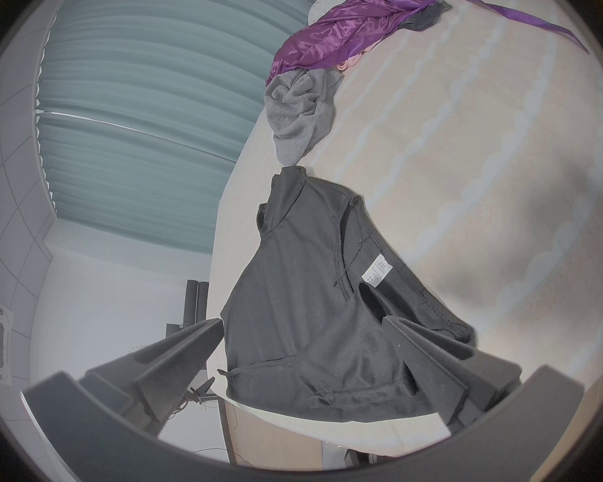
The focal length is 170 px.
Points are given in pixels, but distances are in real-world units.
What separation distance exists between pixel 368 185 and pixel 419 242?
3.65 inches

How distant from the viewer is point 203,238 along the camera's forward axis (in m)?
2.29

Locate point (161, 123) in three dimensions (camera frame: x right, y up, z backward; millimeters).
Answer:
(-1163, 965, -1006)

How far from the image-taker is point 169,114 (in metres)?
0.98

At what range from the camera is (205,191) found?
1692 mm

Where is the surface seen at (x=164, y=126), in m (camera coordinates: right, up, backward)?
(-1.147, 0.948, -1.042)

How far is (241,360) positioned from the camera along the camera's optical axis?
1.242 ft

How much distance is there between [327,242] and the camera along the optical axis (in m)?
0.23

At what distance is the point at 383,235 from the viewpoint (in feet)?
0.56

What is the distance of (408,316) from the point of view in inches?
5.07

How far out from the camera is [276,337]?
277mm

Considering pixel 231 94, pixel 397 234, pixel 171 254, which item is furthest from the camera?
pixel 171 254

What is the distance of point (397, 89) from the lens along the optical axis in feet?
0.55

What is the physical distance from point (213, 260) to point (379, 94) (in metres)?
1.12

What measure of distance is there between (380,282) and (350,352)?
79 millimetres

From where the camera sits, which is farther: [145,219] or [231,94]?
[145,219]

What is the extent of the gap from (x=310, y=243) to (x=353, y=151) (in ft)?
0.48

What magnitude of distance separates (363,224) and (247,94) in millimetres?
1508

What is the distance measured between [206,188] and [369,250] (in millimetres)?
1923

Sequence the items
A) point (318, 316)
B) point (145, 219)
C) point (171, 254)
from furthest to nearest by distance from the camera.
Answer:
point (171, 254) → point (145, 219) → point (318, 316)

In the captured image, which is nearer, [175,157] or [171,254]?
[175,157]

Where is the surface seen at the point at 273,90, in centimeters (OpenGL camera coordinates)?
(-5.7, 30.3, -27.9)

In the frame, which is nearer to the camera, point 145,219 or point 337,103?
point 337,103
